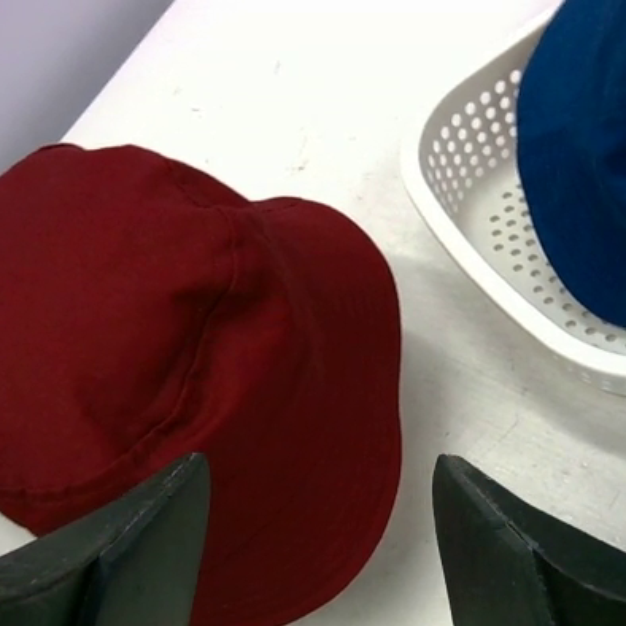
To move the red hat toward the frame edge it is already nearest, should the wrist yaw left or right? Right
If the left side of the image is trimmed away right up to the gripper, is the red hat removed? Yes
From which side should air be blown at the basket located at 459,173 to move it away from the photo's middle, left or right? Left
